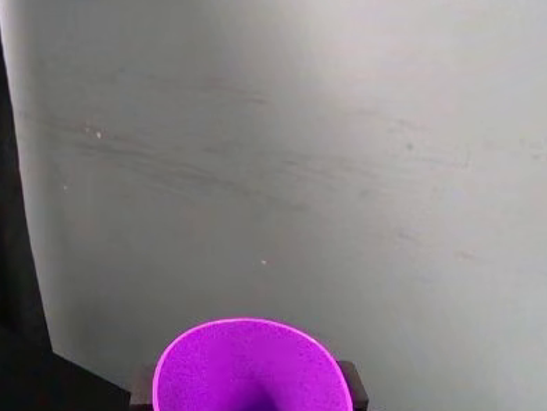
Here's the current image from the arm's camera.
camera depth of pixel x=310, y=50: 68.6 cm
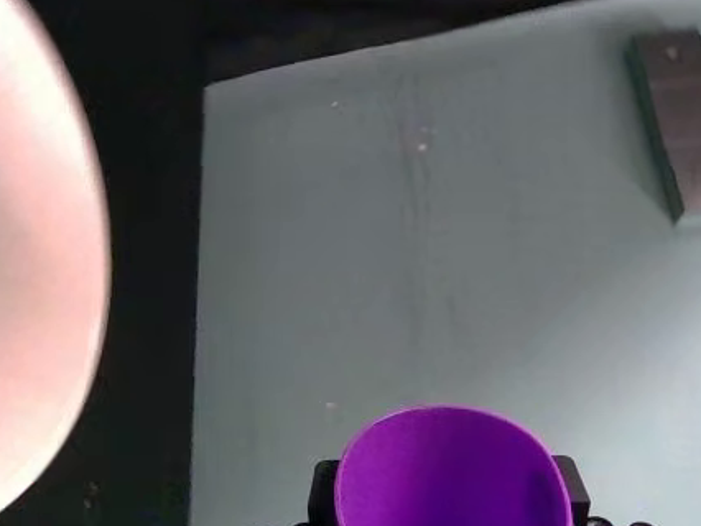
camera depth of pixel x=443, y=393: 72.5 cm
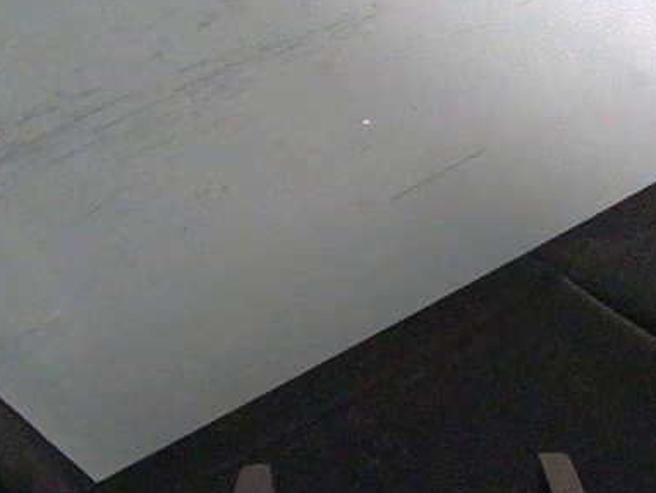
camera depth of pixel x=512, y=275: 41.3 cm
